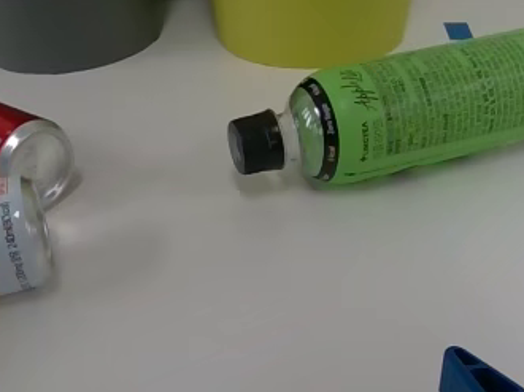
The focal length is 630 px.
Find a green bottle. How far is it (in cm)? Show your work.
Location: (443, 103)
Opposite edges: (402, 52), (428, 167)
Apparent size = √((428 - 402)² + (167 - 52)²) = 118 px
Real size ≈ 6.3 cm
Distance from the camera = focal length · real size / apparent size = 630 · 6.3 / 118 = 33.6 cm
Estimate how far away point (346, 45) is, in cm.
46.4
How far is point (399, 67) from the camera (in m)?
0.319
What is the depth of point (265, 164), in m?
0.321
